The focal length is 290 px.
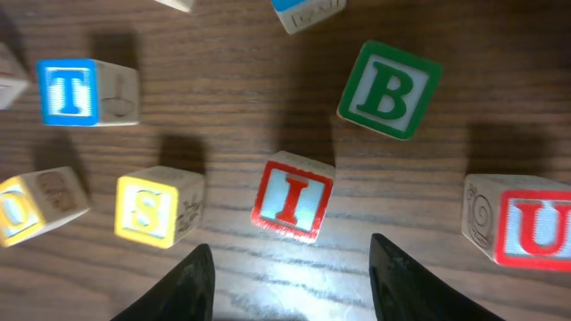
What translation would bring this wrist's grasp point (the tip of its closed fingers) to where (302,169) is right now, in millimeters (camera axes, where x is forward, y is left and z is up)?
(23, -8, 30)

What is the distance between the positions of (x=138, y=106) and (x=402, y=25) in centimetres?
14.1

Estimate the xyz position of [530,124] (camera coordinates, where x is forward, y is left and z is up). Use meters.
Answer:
(0.128, -0.111, 0.016)

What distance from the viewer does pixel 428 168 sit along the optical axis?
0.452 ft

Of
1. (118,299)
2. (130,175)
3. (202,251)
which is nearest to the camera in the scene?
(202,251)

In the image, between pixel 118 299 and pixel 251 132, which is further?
pixel 118 299

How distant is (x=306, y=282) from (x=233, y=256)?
43 millimetres

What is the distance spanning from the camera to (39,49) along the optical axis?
166 mm

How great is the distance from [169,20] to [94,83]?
51 millimetres

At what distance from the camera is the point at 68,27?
16.1 cm

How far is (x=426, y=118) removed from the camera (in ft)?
0.444

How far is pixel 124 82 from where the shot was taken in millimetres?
147

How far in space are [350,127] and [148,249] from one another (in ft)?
0.444

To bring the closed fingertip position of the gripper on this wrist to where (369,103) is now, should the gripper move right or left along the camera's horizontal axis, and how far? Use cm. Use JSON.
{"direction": "right", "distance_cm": 3.3}

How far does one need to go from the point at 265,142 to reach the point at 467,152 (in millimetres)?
97

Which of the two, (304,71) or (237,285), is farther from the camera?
(237,285)

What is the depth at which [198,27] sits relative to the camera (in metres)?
0.148

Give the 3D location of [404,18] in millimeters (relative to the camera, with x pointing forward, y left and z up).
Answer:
(131, -56, 64)

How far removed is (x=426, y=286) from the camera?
6.2 cm

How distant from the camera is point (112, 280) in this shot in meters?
0.178

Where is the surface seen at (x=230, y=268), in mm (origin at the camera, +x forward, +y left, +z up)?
(163, 29, -62)

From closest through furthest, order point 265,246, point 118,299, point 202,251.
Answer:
point 202,251 < point 265,246 < point 118,299

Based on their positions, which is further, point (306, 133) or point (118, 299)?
point (118, 299)

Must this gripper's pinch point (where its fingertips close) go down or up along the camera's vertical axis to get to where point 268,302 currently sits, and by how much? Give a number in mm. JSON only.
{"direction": "down", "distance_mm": 46}

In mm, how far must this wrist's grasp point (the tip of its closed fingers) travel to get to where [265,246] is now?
65

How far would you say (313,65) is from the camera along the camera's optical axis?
0.462 ft

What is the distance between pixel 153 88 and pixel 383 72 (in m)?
0.119
